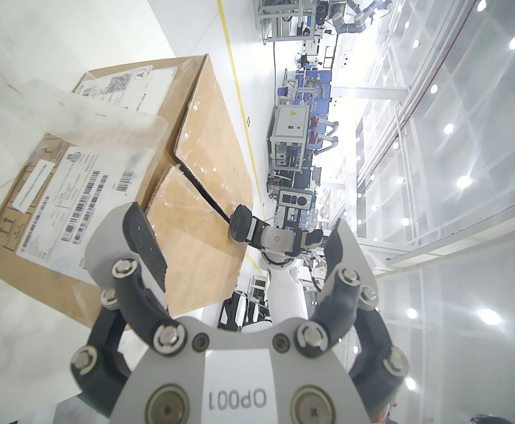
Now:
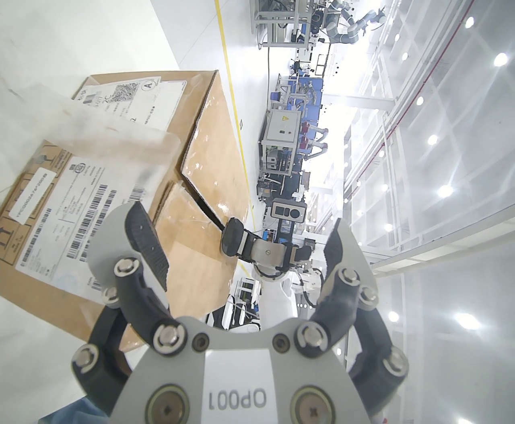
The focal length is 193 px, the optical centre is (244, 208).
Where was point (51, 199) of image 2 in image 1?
[49, 188]
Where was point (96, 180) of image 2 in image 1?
[90, 167]
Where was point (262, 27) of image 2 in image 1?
[267, 21]
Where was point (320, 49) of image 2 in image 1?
[328, 41]
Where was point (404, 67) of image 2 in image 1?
[416, 54]
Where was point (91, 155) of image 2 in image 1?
[85, 143]
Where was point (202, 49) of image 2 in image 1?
[206, 48]
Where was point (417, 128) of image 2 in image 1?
[432, 117]
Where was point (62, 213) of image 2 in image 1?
[59, 199]
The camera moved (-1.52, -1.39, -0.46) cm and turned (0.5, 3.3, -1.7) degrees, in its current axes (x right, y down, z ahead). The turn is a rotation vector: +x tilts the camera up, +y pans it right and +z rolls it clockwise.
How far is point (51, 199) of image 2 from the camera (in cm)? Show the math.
Same point in image 1: (49, 188)
Lens distortion: too large to triangulate
Depth by eye ≈ 14.7 cm
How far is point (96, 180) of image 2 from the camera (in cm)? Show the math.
Same point in image 1: (90, 167)
Lens distortion: too large to triangulate
Depth by eye ≈ 14.8 cm
